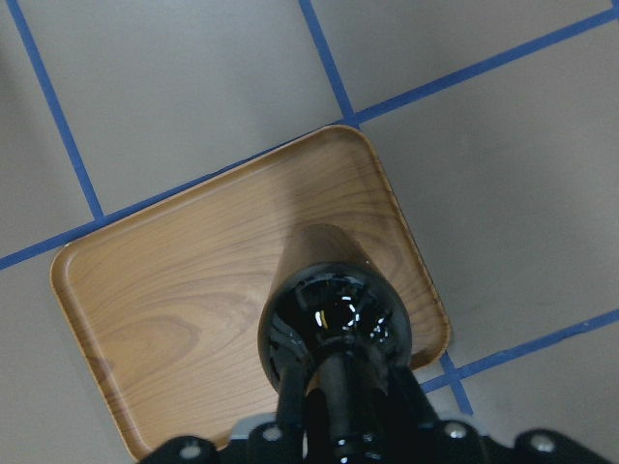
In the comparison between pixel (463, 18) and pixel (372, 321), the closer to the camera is pixel (372, 321).
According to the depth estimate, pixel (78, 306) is 41.0 cm from the camera.
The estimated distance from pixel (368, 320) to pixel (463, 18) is 31.1 cm.
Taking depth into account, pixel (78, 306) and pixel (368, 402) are 36.1 cm apart.
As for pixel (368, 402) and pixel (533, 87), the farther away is pixel (533, 87).
